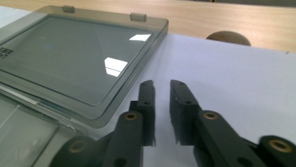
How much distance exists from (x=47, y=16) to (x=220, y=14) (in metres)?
0.255

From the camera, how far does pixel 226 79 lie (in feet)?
0.427

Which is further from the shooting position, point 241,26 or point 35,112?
point 241,26

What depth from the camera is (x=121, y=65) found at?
14.8cm

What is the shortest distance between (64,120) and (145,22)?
5.42 inches

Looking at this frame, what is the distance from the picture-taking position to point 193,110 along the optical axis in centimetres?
7.1

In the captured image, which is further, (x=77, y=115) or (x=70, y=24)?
(x=70, y=24)

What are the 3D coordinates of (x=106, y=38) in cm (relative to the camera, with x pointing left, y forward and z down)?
(4.8, 18.0, -5.3)

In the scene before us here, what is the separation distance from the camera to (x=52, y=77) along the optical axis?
0.152m

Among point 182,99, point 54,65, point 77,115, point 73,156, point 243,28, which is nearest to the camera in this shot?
point 73,156

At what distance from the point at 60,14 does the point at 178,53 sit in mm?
189

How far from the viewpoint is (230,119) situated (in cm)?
11.2

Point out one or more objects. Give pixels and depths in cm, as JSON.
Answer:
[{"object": "lid", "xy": [80, 55], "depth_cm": 17.0}]

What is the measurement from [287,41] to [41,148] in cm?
26.3

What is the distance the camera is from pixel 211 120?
2.57 inches

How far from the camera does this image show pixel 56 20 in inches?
8.65

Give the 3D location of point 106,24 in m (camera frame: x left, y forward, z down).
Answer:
(0.052, 0.196, -0.076)

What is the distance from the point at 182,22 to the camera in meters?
0.214
